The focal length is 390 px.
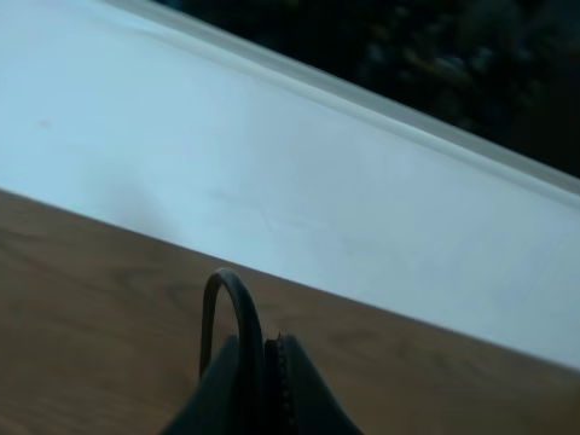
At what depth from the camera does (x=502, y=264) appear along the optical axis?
2.353 feet

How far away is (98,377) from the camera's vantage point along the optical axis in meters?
0.506

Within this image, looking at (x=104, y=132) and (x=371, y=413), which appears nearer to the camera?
(x=104, y=132)

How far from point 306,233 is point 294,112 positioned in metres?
0.221

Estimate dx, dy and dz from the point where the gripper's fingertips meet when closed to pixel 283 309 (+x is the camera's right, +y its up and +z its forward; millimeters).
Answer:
(-6, -132, 612)

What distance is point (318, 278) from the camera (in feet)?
2.465

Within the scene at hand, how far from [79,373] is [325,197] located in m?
0.433

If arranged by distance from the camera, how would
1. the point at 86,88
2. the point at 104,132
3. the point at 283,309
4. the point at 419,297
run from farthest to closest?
1. the point at 419,297
2. the point at 283,309
3. the point at 104,132
4. the point at 86,88

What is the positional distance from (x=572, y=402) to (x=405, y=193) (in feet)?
2.030

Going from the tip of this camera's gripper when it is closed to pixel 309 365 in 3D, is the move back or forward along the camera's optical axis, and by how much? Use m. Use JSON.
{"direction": "back", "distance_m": 0.018}

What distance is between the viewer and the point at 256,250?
70.8 cm

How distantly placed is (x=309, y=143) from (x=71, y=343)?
0.437 m

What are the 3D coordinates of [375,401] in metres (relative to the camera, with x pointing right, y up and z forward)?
(0.139, -0.303, 0.653)

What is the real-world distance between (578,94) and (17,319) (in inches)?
35.28

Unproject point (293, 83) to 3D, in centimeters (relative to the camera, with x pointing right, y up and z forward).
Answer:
(0.3, 17.4, 51.4)

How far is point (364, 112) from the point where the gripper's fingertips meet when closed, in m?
0.490

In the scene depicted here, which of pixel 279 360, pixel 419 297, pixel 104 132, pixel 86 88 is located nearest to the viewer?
pixel 279 360

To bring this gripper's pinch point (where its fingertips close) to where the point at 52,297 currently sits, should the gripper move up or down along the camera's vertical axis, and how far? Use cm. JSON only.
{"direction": "down", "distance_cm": 8.5}

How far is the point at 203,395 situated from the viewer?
64 millimetres

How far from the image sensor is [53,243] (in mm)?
616

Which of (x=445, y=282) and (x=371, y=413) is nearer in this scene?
(x=371, y=413)

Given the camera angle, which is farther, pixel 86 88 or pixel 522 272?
pixel 522 272

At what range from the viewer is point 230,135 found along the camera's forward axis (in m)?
0.564

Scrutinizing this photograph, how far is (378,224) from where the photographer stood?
663 mm

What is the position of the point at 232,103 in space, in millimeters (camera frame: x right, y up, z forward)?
(-79, 156, 532)

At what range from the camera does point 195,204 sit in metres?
0.647

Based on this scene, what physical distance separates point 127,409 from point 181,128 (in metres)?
0.388
